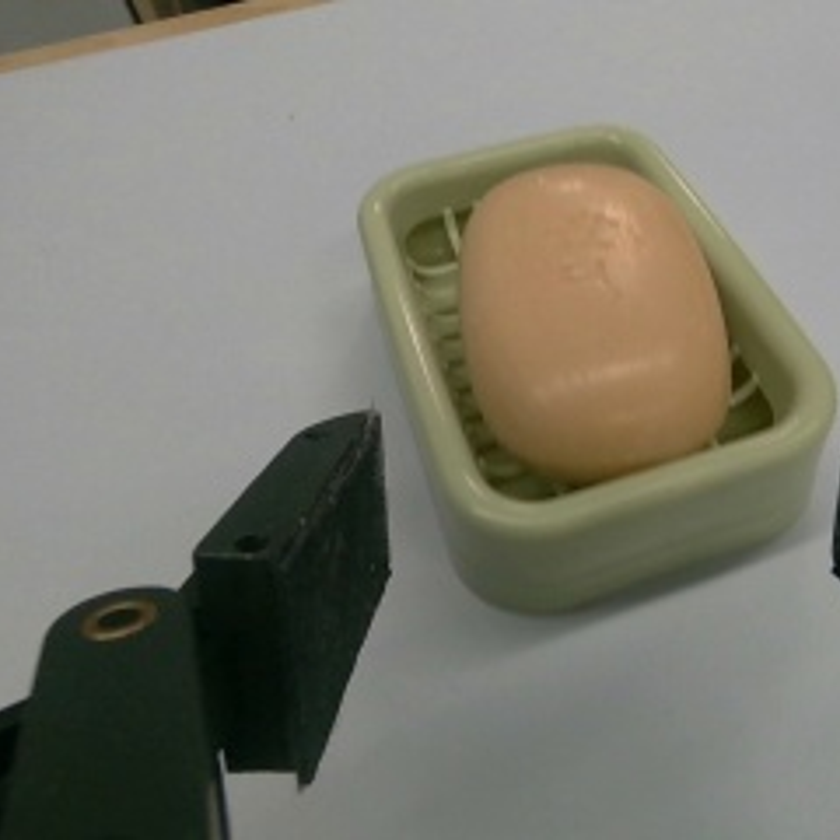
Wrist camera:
Does the peach oval soap bar measure less than 0.9 in from side to side? (Y/N)
Answer: N.
The peach oval soap bar — depth (inches)?
Answer: Approximately 6.1 in.
For my lab report, what is the width of the pale green soap dish (inches)?
Answer: Approximately 3.3 in.
